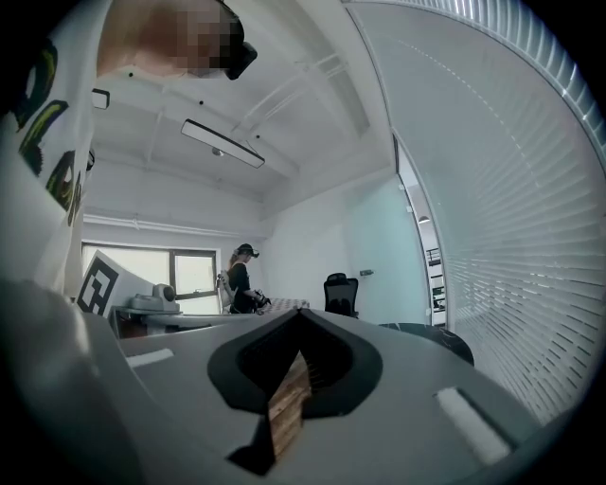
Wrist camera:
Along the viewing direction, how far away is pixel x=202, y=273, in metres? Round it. 2.61 m
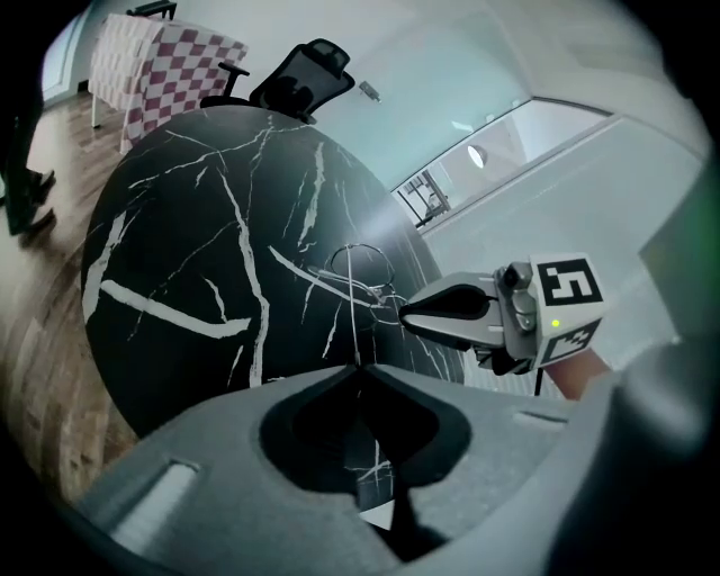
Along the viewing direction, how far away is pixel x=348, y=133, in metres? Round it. 1.23 m
